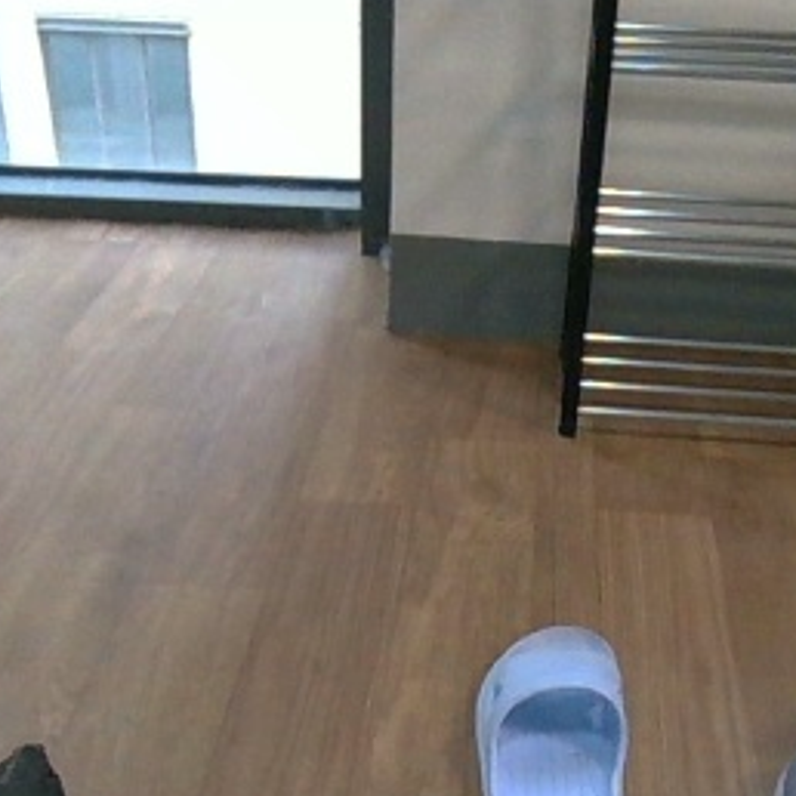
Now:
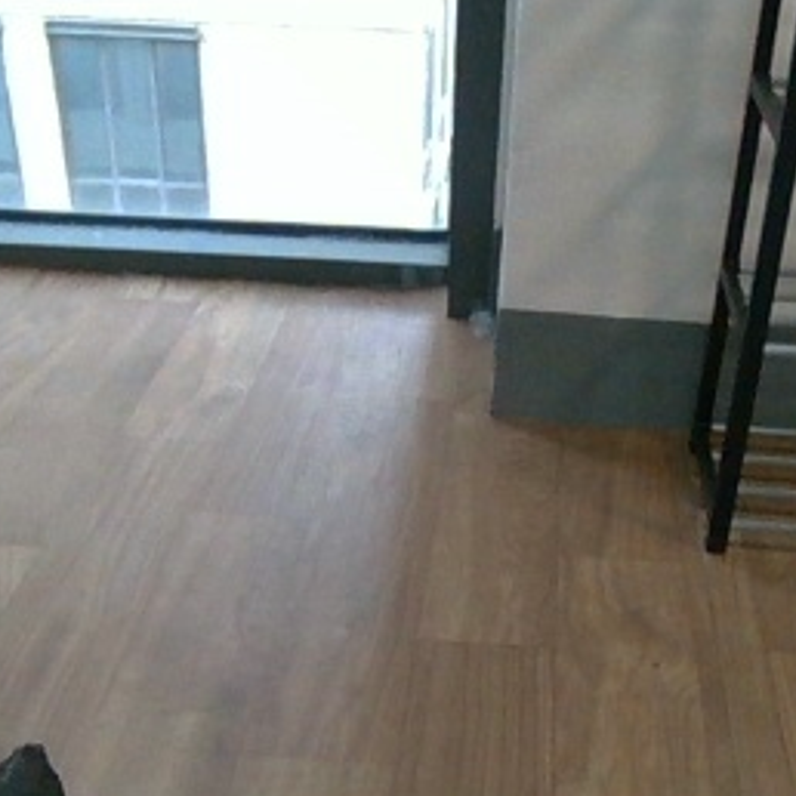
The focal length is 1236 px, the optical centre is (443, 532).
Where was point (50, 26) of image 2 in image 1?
[41, 22]
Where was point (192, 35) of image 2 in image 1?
[182, 31]
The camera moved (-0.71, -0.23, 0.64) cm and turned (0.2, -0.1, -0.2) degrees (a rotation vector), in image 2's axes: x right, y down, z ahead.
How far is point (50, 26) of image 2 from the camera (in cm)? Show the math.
Match in image 1: (41, 22)
Lens distortion: small
With the camera's turn undone = (41, 22) rotated by (-0.2, 0.1, 0.2) degrees = (46, 26)
Parallax in x = 46 - 50 = -4 px, too small to triangulate
Estimated depth ≈ 174.1 cm
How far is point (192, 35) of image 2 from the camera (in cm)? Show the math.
Match in image 1: (182, 31)
Lens distortion: small
With the camera's turn undone = (182, 31) rotated by (-0.2, 0.1, 0.2) degrees = (186, 35)
Parallax in x = 186 - 192 = -6 px, too small to triangulate
Estimated depth ≈ 173.2 cm
